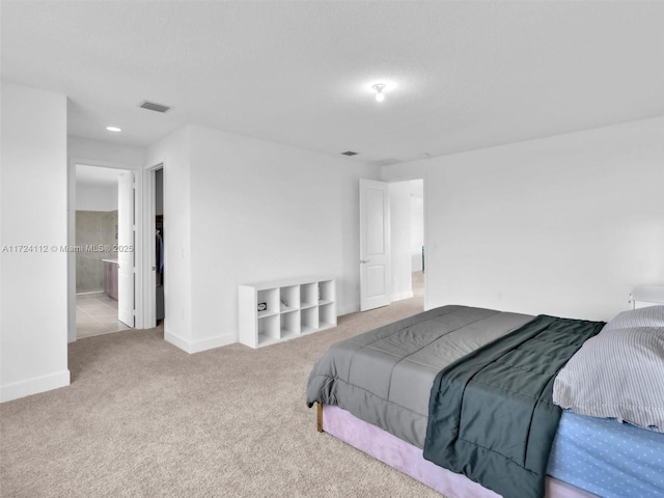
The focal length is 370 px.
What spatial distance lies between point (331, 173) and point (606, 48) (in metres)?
3.72

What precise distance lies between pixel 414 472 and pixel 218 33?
2.74m

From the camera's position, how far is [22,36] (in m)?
2.25

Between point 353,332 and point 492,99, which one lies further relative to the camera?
point 353,332

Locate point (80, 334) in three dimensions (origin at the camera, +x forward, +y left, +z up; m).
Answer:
(4.88, 3.36, -1.14)

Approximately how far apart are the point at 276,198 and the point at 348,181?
152cm

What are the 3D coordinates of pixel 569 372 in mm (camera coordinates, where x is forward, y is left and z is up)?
(1580, -1023, -535)

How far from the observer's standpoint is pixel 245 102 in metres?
3.38

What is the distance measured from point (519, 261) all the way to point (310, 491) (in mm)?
4197

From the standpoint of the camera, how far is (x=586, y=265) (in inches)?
174

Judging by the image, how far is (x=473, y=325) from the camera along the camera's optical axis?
2.79m

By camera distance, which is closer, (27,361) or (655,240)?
(27,361)

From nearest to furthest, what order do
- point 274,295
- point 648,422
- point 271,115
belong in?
1. point 648,422
2. point 271,115
3. point 274,295

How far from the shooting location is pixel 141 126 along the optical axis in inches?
159

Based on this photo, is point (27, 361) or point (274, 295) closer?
point (27, 361)

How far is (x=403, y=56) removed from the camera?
2.53 m

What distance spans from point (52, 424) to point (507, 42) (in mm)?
4001

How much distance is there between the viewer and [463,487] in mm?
1733

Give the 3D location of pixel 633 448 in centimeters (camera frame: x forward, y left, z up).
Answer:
(135, -111, -74)

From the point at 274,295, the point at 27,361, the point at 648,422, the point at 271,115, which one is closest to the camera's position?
the point at 648,422

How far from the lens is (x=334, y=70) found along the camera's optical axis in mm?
2729

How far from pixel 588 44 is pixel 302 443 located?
316 centimetres

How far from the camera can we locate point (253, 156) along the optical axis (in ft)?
15.2
